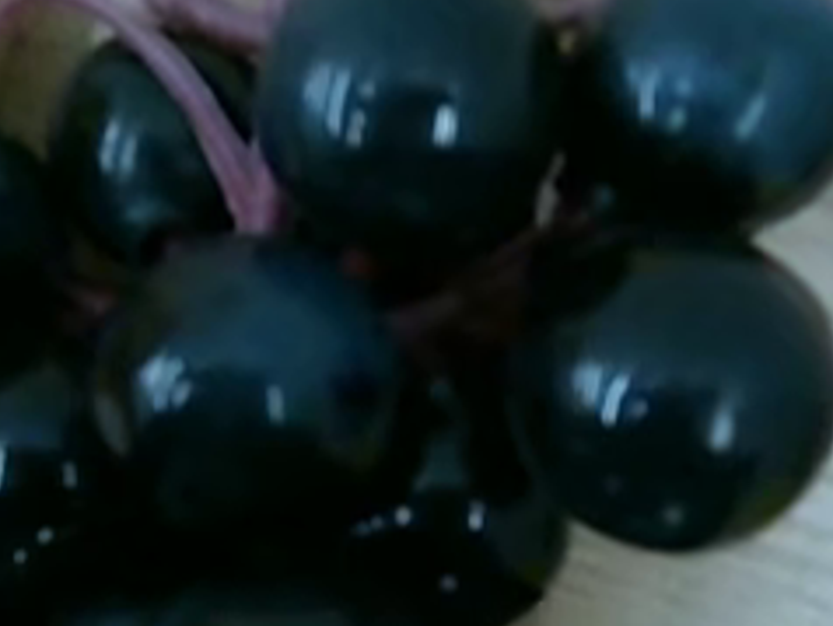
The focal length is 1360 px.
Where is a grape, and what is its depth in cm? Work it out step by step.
Pixel: (316, 463)
Opposite edges: (147, 278), (345, 495)
Size in pixels = √((345 - 147)² + (495 - 278)²) = 294 px
Physical size ≈ 1.9 cm
Distance = focal length × physical size / size in pixels = 1360 × 1.9 / 294 = 8.8 cm
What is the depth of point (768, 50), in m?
0.090
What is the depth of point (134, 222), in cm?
10.5
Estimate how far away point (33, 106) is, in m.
0.133
